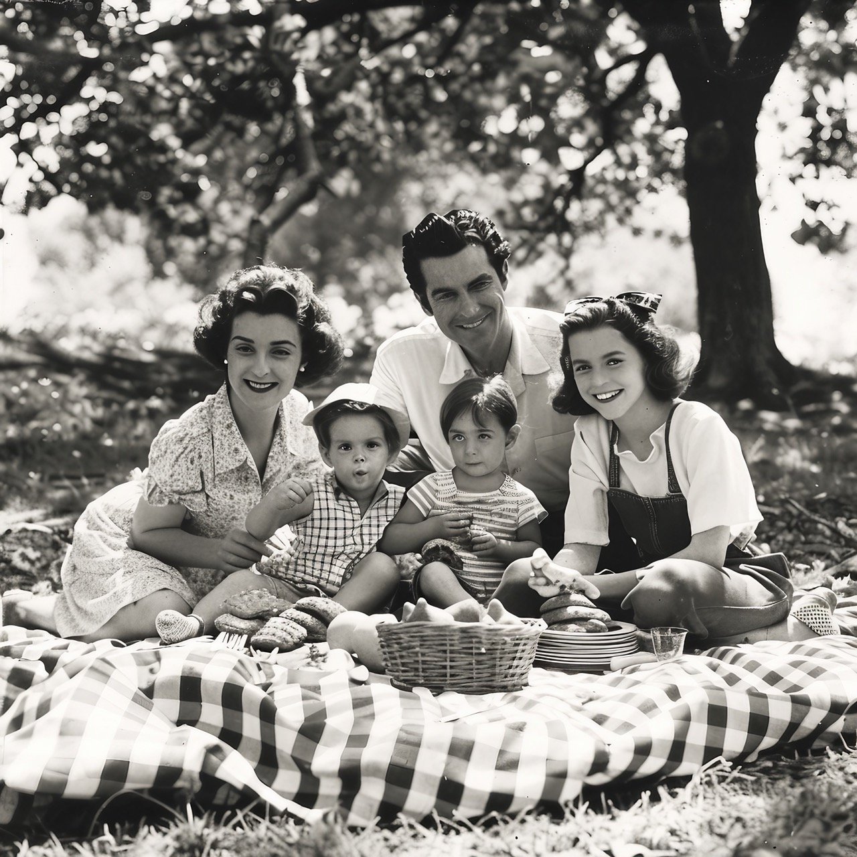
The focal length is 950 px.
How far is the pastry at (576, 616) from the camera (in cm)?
280.1
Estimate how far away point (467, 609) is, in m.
2.51
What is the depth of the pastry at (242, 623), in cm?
298.0
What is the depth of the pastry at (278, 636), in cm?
285.2
